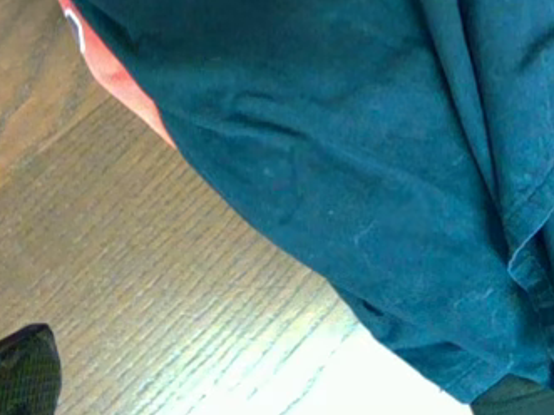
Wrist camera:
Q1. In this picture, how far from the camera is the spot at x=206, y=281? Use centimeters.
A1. 25.8 cm

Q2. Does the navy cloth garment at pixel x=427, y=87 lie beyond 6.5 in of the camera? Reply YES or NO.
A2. YES

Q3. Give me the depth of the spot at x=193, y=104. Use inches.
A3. 8.6 in

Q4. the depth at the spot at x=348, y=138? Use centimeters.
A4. 21.9 cm

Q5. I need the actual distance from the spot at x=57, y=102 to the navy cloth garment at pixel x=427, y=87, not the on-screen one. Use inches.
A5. 6.5 in

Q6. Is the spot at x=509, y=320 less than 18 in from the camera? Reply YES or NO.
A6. YES

